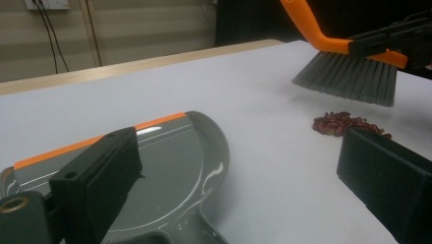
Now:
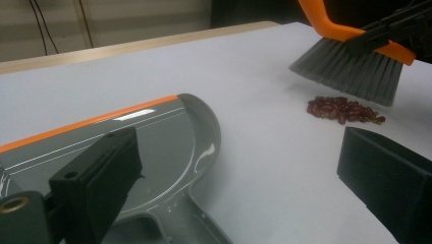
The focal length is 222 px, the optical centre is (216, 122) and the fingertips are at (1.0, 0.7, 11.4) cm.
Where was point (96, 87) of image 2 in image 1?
[106, 105]
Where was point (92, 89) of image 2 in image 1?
[102, 107]
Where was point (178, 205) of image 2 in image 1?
[189, 223]
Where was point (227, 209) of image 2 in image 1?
[237, 228]
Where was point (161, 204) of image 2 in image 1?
[172, 222]
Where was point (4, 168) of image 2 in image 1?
[19, 184]
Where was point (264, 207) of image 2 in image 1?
[273, 225]
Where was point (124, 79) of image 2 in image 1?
[133, 97]
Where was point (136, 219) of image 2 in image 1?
[148, 237]
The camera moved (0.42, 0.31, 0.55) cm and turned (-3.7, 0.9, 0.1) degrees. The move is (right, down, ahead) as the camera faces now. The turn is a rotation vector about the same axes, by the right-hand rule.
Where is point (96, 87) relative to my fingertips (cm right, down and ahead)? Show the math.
Same point in image 1: (106, 105)
Lens distortion: small
Corrected for the turn = (106, 105) rotated by (3.7, -0.9, -0.1) degrees = (101, 90)
Shift in x = 101 - 96 = 5 px, too small to triangulate
Estimated depth ≈ 28.7 cm
Right of the camera = (x - centre x) × depth / focal length = (96 - 216) × 28.7 / 222 = -15.5 cm
Down from the camera = (y - centre y) × depth / focal length = (87 - 122) × 28.7 / 222 = -4.5 cm
From the fingertips = (right, down, depth) - fingertips = (-15.5, -4.5, 28.7) - (1.0, 0.7, 11.4) = (-16.5, -5.2, 17.3) cm
If I closed now, would that point be between the fingertips? no
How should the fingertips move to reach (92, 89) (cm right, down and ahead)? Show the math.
Same point in image 1: (102, 107)
Lens distortion: small
Corrected for the turn = (102, 107) rotated by (3.7, -0.9, -0.1) degrees = (97, 93)
Shift in x = 97 - 92 = 5 px, too small to triangulate
Estimated depth ≈ 28.2 cm
Right of the camera ≈ -15.9 cm
Down from the camera ≈ -4.1 cm
From the fingertips = (right, down, depth) - fingertips = (-15.9, -4.1, 28.2) - (1.0, 0.7, 11.4) = (-16.9, -4.8, 16.8) cm
If I closed now, would that point be between the fingertips? no
